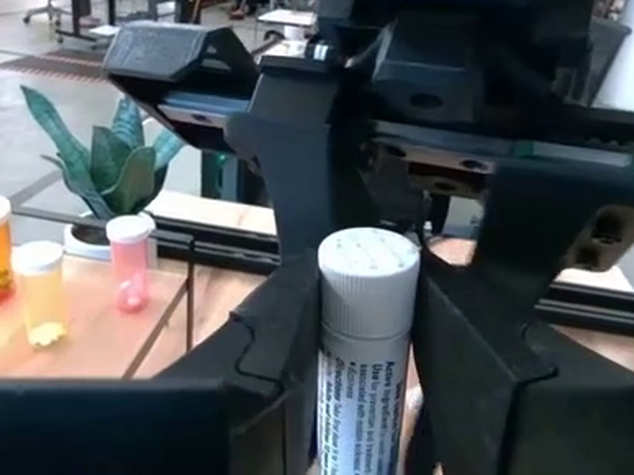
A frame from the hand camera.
**Question:** Which is farther from the spot the photo was taken from, the white-capped labelled vial at pixel (38, 254) or the white cap at pixel (366, 256)? Answer in a sentence.
**Answer:** Of the two, the white-capped labelled vial at pixel (38, 254) and the white cap at pixel (366, 256), the farther is the white-capped labelled vial.

**Question:** How much jaw opening does the white cap at pixel (366, 256) require? Answer in a sentence.
**Answer:** The estimated width of the white cap at pixel (366, 256) is 1.6 centimeters.

